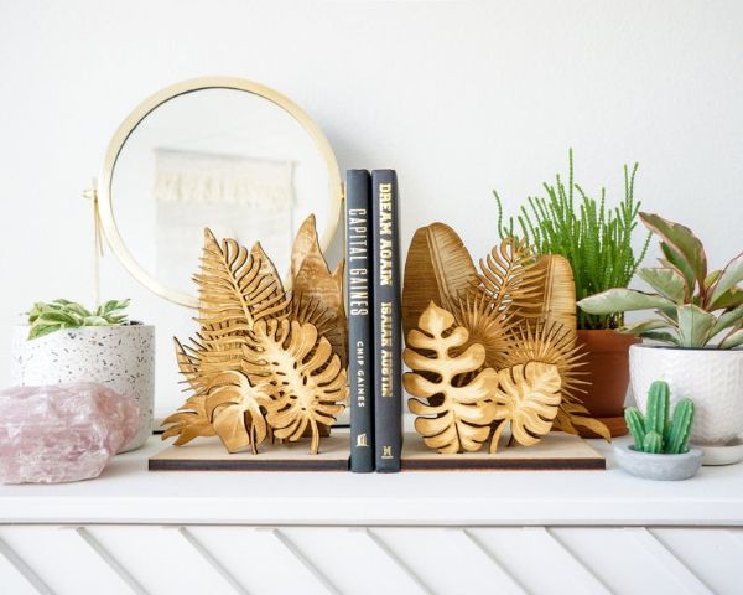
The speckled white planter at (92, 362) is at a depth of 80 cm.
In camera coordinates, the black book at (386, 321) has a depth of 74 cm.
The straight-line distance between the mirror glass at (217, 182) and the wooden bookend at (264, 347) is 28 cm.
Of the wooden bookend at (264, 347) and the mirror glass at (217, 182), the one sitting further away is the mirror glass.
